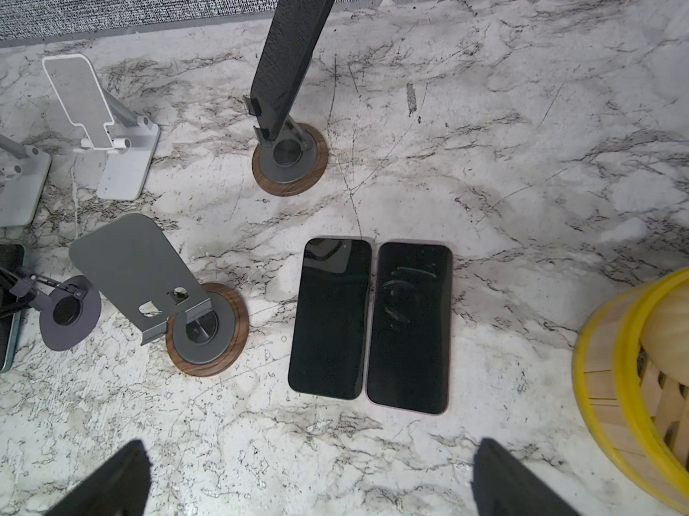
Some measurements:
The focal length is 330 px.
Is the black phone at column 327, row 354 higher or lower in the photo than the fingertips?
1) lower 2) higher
2)
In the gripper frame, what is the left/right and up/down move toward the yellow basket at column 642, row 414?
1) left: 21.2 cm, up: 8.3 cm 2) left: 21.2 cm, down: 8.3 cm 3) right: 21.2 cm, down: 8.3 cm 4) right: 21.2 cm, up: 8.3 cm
3)
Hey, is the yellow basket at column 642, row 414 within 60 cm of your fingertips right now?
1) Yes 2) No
1)
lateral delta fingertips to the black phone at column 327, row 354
Right: 1.5 cm
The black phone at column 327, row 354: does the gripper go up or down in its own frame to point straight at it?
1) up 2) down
2)
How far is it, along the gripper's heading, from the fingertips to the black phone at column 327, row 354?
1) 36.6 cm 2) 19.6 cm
2)
